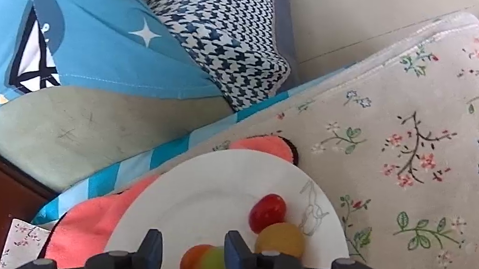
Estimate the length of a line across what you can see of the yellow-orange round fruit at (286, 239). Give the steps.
Physical size ≈ 2.8 cm
Endpoints: (257, 235), (305, 243)
Size in pixels = sqrt((305 - 257)^2 + (243 - 235)^2) = 49 px
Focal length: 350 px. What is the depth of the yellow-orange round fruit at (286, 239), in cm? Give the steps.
Distance from the camera = focal length * physical size / size in pixels = 350 * 2.8 / 49 = 20.0 cm
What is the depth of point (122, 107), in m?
0.349
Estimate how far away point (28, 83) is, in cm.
32.9
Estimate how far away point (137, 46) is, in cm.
29.5
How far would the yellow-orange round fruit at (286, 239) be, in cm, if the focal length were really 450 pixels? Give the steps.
Distance from the camera = focal length * physical size / size in pixels = 450 * 2.8 / 49 = 25.7 cm
